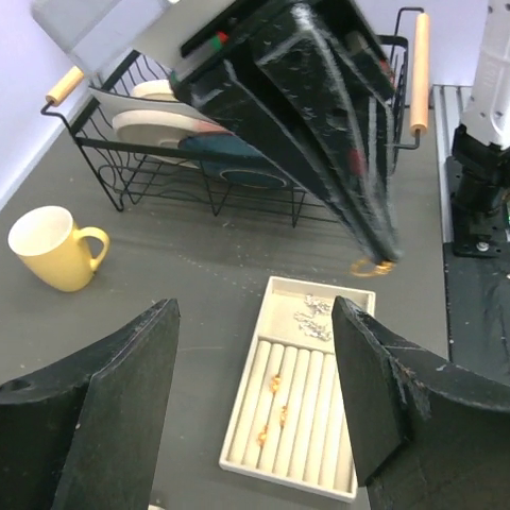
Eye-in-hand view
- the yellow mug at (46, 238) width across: 12 cm.
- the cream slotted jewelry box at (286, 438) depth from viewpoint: 43 cm.
